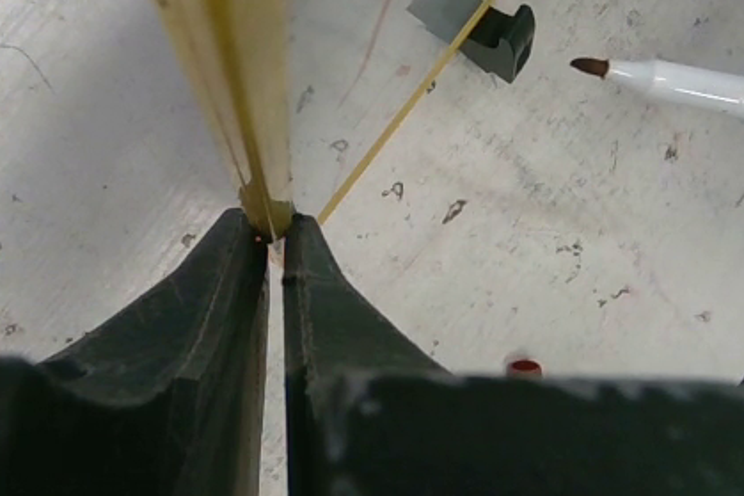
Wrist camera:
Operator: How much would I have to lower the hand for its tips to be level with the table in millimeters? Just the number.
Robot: 88
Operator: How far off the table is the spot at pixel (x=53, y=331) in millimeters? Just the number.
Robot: 0
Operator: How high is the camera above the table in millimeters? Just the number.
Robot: 230
